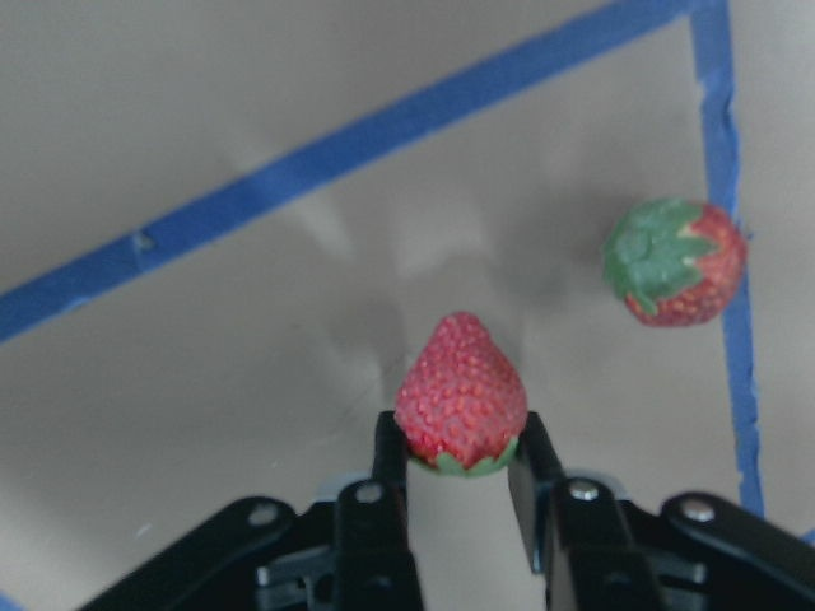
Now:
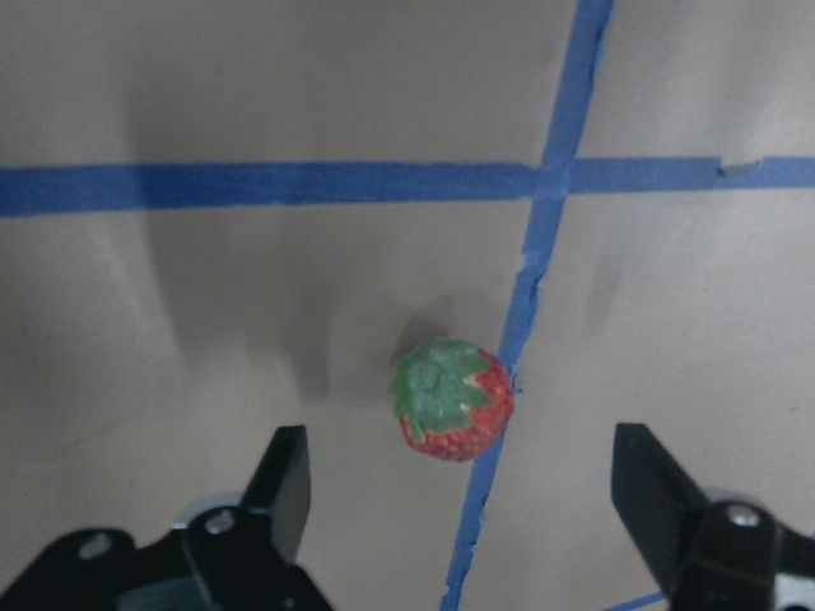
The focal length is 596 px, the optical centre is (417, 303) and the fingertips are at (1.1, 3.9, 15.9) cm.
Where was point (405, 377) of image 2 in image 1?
[614, 255]
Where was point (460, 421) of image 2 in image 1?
[689, 277]
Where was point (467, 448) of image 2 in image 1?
[708, 304]
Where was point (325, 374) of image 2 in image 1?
[532, 288]
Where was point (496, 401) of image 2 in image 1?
[722, 245]
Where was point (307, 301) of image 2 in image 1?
[491, 217]
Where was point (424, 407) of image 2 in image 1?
[645, 276]
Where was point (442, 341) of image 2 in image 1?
[641, 206]
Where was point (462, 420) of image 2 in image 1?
[691, 275]
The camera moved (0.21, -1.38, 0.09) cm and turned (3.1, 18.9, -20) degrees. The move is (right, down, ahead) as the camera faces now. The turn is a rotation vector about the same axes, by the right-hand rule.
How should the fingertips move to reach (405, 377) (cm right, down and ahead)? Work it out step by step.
In image 1: (614, 255)
Lens distortion: small
Corrected for the turn = (614, 255) rotated by (-3.1, -18.9, 20) degrees = (413, 322)
Shift in y = 322 − 377 = -55 px
Pixels from centre = 322 − 303 = 19 px
Depth = (focal length × move down − pixels from centre × move ahead) / shift = (596 × (-1.38) − 19 × 0.09) / (-55) = (-822.48 − 1.71) / (-55) = -824.19 / (-55) = 15.0 cm
Right of the camera = (x − centre x) × depth / focal length = (405 − 417) × 15.0 / 596 = -0.3 cm
Down from the camera = (y − centre y) × depth / focal length = (377 − 303) × 15.0 / 596 = 1.9 cm
From the fingertips = (right, down, depth) − fingertips = (-0.3, 1.9, 15.0) − (1.1, 3.9, 15.9) = (-1.4, -2.0, -0.9) cm
If I closed now, would that point be between the fingertips? no
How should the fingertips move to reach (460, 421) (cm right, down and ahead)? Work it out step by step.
In image 1: (689, 277)
Lens distortion: small
Corrected for the turn = (689, 277) rotated by (-3.1, -18.9, 20) degrees = (468, 364)
Shift in y = 364 − 421 = -57 px
Pixels from centre = 364 − 303 = 61 px
Depth = (focal length × move down − pixels from centre × move ahead) / shift = (596 × (-1.38) − 61 × 0.09) / (-57) = (-822.48 − 5.49) / (-57) = -827.97 / (-57) = 14.5 cm
Right of the camera = (x − centre x) × depth / focal length = (460 − 417) × 14.5 / 596 = 1.0 cm
Down from the camera = (y − centre y) × depth / focal length = (421 − 303) × 14.5 / 596 = 2.9 cm
From the fingertips = (right, down, depth) − fingertips = (1.0, 2.9, 14.5) − (1.1, 3.9, 15.9) = (-0.1, -1.0, -1.4) cm
If I closed now, would that point be between the fingertips? maybe
